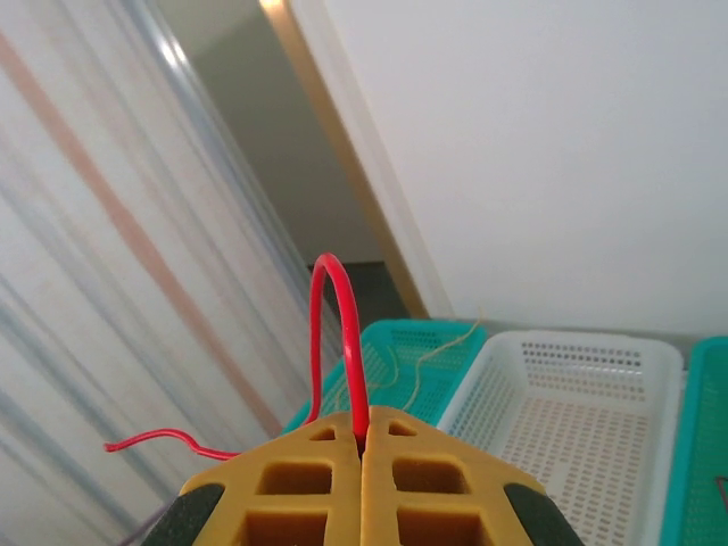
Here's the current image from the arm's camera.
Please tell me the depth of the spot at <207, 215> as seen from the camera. 34.7 inches.
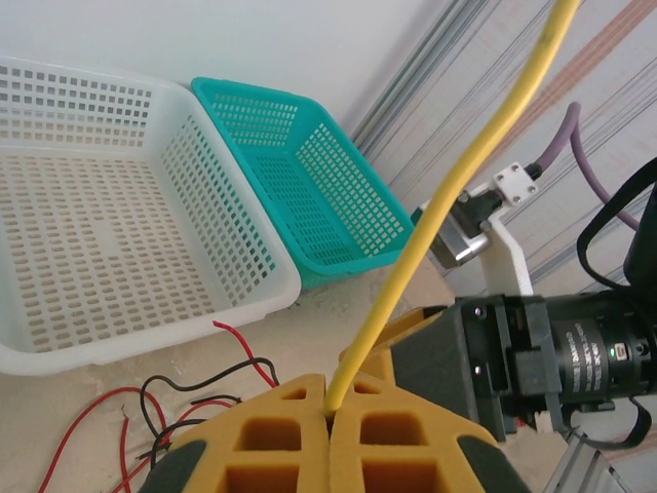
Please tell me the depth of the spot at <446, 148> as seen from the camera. 32.5 inches.
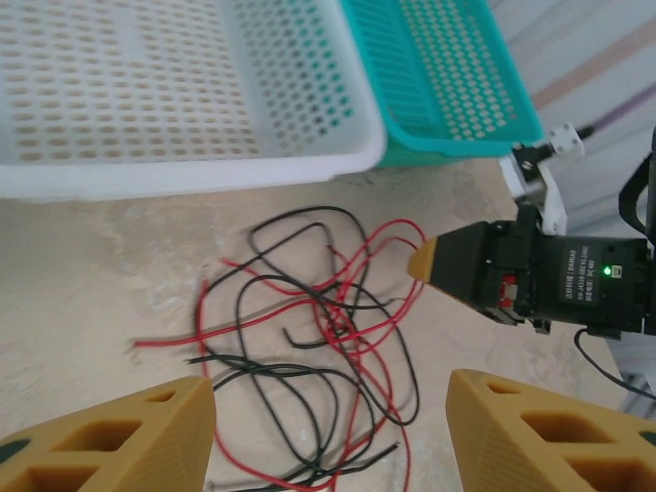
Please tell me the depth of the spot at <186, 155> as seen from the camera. 12.2 inches.
